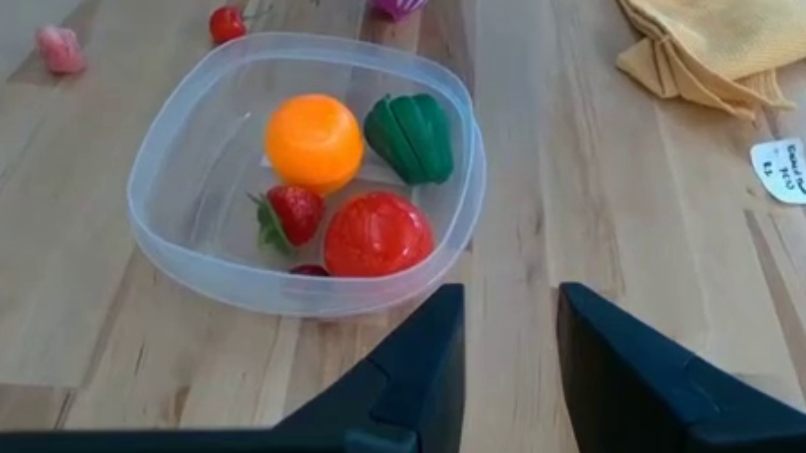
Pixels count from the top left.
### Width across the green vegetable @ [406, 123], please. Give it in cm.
Width-wise, the green vegetable @ [406, 123] comes in at 4.7 centimetres.

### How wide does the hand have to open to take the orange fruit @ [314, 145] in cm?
Edge to edge, the orange fruit @ [314, 145] spans 5.1 centimetres.

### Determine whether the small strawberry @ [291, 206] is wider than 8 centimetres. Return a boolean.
false

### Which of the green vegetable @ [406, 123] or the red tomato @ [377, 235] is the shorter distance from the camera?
Comparing how far the green vegetable @ [406, 123] and the red tomato @ [377, 235] are from the camera, the nearer is the red tomato.

